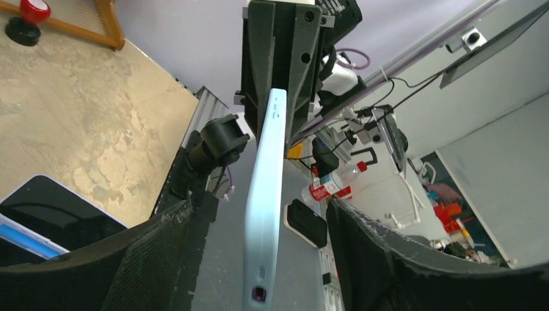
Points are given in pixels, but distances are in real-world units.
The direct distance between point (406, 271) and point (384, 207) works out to 2.410 m.
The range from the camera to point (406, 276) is 0.070 m.
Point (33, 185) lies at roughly 0.356 m from the camera.
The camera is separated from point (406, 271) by 0.070 m.
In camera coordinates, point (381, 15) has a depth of 0.681 m.
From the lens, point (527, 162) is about 2.403 m away.
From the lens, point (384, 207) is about 2.294 m away.
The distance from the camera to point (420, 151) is 3.019 m.
